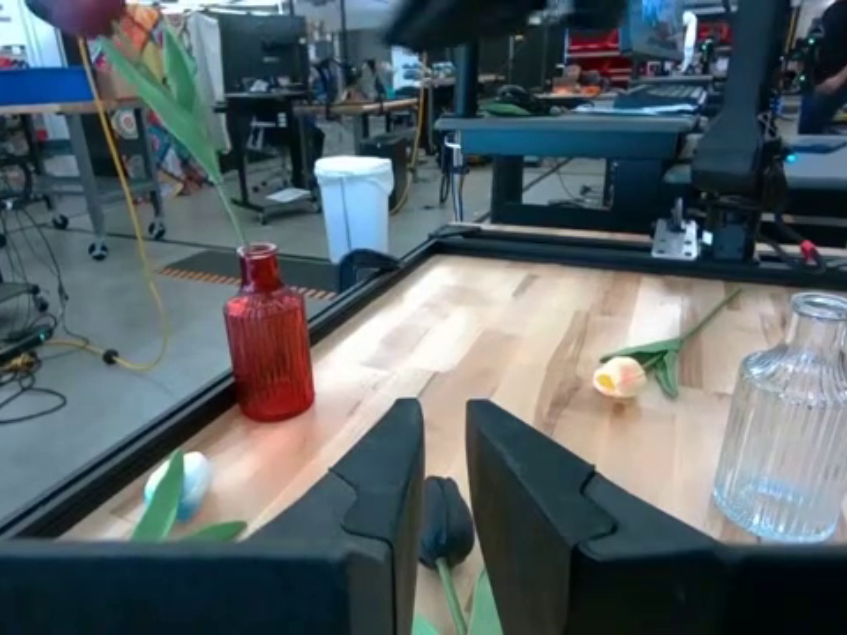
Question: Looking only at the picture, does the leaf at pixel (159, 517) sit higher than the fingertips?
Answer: no

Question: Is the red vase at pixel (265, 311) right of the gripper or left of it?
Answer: left

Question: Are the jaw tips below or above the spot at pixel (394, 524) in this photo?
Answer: above

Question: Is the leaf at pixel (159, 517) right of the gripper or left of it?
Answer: left

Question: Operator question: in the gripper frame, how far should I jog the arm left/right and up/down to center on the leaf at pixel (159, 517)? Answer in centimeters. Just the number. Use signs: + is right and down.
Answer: [-13.5, 14.6]

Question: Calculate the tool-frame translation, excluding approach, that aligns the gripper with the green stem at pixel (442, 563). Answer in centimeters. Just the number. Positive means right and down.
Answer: [1.4, 15.6]

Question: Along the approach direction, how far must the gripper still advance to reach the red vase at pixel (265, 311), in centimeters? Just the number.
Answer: 28.2

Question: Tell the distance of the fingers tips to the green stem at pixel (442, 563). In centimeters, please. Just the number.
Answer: 20.4

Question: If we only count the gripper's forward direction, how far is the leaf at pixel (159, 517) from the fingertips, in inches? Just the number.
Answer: 6.0

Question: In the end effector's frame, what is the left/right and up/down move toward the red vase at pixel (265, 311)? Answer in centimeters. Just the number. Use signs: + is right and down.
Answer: [-10.1, 7.4]

